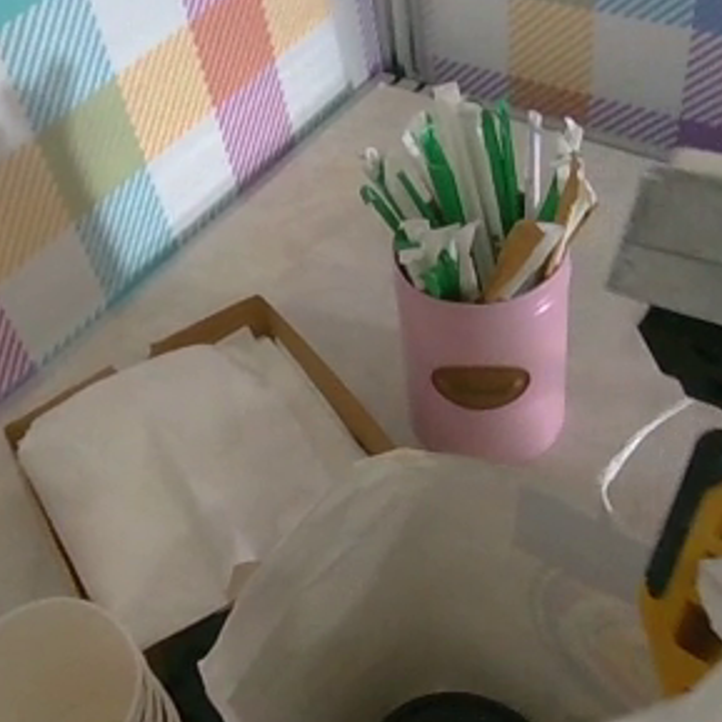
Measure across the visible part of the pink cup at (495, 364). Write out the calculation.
Real size ~ 9.7 cm
Edges: (405, 370), (565, 360)
Apparent size = sqrt((565 - 405)**2 + (370 - 360)**2) = 160 px
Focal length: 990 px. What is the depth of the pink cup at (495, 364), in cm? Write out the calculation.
Distance = focal length * real size / apparent size = 990 * 9.7 / 160 = 60.0 cm
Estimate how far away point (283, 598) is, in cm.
35.4
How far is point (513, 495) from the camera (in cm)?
34.8
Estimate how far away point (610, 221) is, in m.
0.792
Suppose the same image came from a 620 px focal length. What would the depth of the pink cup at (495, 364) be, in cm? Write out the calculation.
Distance = focal length * real size / apparent size = 620 * 9.7 / 160 = 37.6 cm
